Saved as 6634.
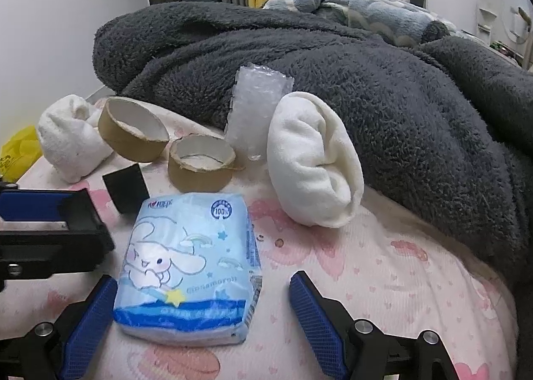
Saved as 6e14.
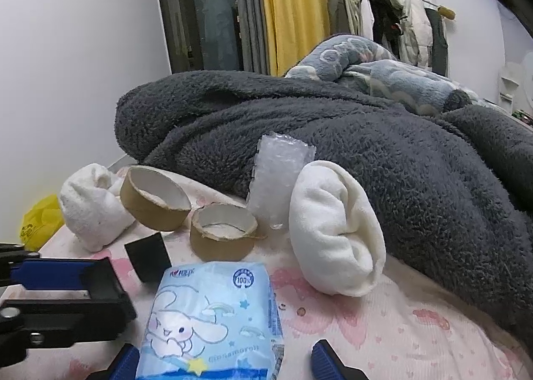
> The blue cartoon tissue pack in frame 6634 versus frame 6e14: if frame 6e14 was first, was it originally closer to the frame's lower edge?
yes
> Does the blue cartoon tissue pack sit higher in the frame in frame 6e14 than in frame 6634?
no
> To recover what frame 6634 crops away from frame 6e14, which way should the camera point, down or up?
up
